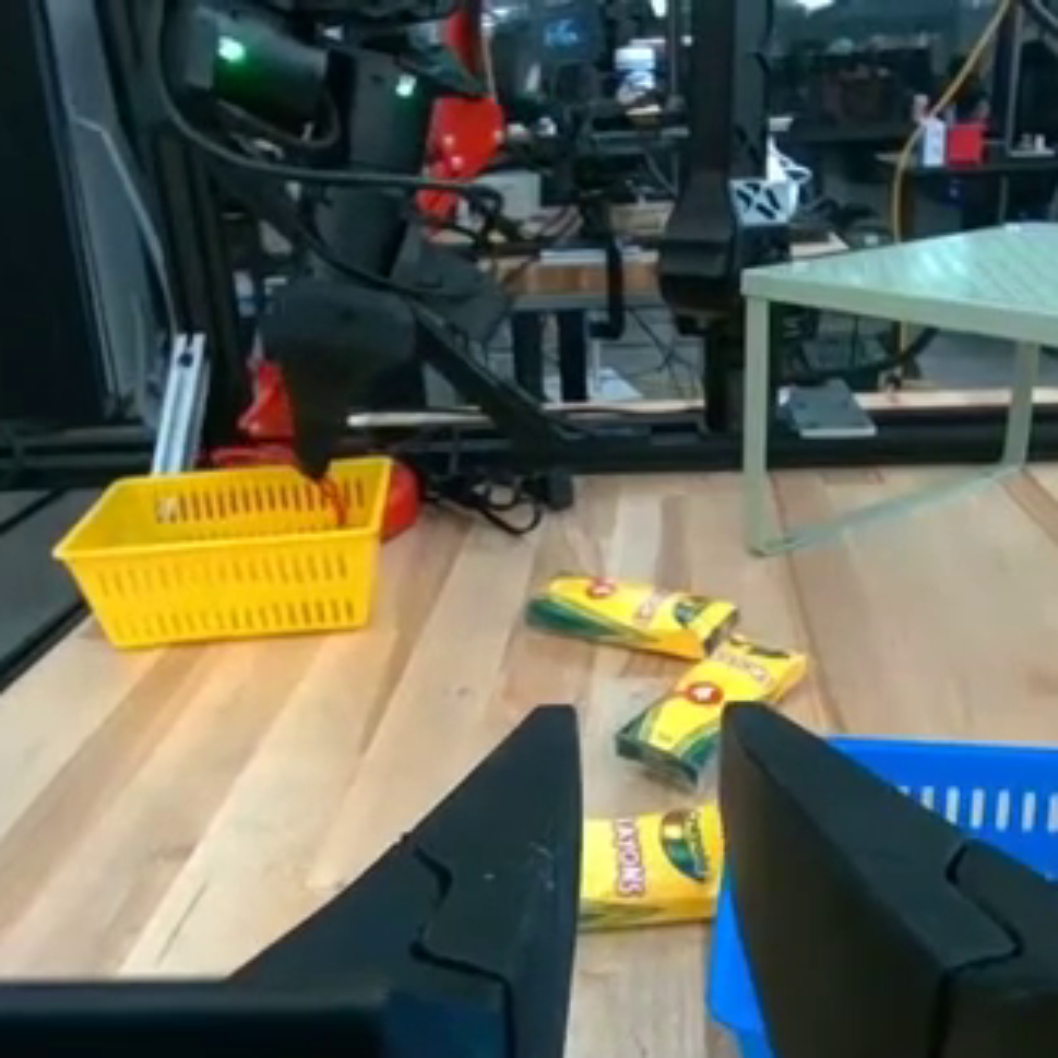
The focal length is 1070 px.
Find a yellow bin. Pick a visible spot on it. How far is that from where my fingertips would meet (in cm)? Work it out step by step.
Where the fingertips would meet: pixel (673, 759), depth: about 10.9 cm
Yellow bin: pixel (214, 555), depth: about 50.0 cm
Ahead = object depth - fingertip depth = 50.0 - 10.9 = 39.1 cm
Right of the fingertips: about -17.8 cm
Down from the fingertips: about -2.9 cm
Total distance = sqrt(ahead^2 + right^2 + down^2) = sqrt(39.1^2 + (-17.8)^2 + (-2.9)^2) = 43.1 cm
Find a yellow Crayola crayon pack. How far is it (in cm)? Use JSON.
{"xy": [751, 673], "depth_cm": 42.8}
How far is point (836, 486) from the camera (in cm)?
68.2
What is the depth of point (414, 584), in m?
0.582
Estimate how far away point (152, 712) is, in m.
0.470
